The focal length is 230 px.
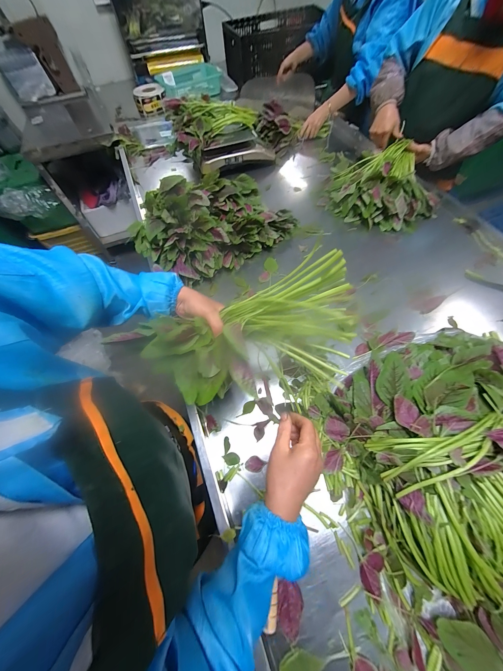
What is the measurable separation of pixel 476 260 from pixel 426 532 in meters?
0.766

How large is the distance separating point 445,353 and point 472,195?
199.6cm

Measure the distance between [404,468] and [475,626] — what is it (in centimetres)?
23.6

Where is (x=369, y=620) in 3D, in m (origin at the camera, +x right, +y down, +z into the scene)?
(0.199, 0.482, 0.380)

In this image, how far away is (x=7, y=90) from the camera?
1251 millimetres

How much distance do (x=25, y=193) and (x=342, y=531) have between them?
6.911 ft

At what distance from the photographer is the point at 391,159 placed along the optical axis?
2.529 feet

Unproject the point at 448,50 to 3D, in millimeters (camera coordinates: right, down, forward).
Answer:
(583, -840, 664)

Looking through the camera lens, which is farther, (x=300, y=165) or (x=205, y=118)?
(x=300, y=165)

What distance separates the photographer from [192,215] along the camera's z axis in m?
0.747

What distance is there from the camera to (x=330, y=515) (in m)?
0.445

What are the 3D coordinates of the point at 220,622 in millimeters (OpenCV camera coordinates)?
(-34, 314, 246)

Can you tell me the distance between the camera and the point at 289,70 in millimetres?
1165

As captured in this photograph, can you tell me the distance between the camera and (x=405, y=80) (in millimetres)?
730

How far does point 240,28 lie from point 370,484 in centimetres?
213.7

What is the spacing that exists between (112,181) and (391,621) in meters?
2.154

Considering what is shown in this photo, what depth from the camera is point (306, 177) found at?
1003mm

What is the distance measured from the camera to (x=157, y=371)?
34.4 cm

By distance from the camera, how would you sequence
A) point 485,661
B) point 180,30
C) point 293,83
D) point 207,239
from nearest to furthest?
point 485,661
point 207,239
point 293,83
point 180,30

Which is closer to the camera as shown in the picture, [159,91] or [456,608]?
[456,608]

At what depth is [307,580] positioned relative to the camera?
0.407 meters

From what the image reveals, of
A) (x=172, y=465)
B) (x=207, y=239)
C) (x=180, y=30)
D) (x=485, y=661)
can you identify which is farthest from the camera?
(x=180, y=30)

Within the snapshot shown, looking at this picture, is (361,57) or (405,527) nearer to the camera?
(405,527)
